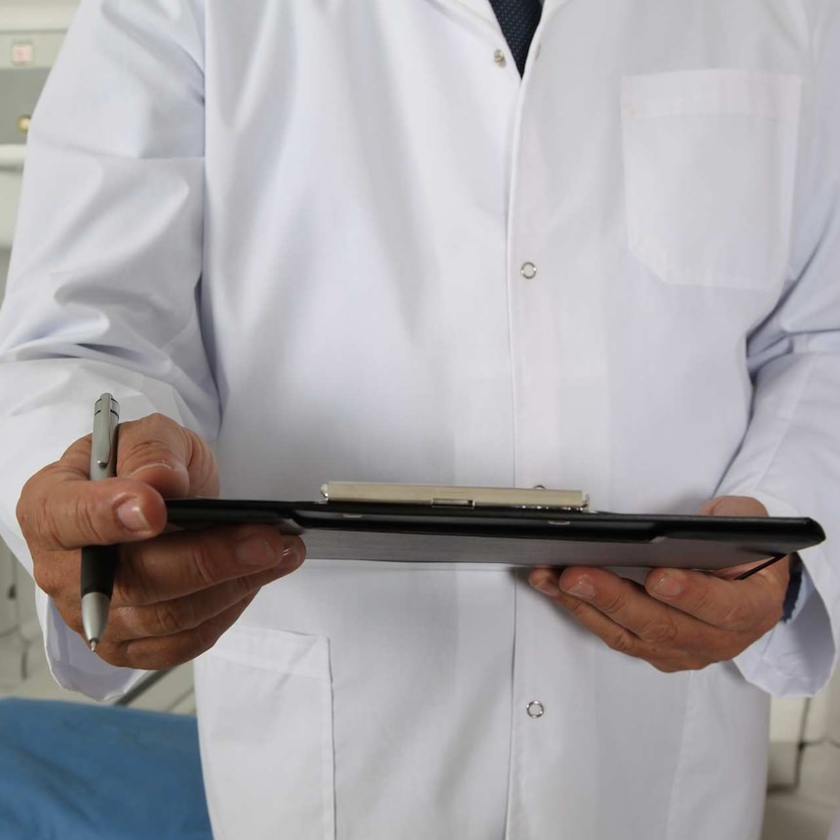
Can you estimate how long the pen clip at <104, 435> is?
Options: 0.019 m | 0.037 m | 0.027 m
0.037 m
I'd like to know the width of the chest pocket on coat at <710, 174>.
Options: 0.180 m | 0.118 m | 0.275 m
0.118 m
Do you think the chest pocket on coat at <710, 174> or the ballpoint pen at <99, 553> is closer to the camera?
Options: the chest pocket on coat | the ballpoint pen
the ballpoint pen
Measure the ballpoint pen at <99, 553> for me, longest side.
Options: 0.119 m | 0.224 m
0.119 m
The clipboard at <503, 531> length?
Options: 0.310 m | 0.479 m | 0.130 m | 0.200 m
0.310 m
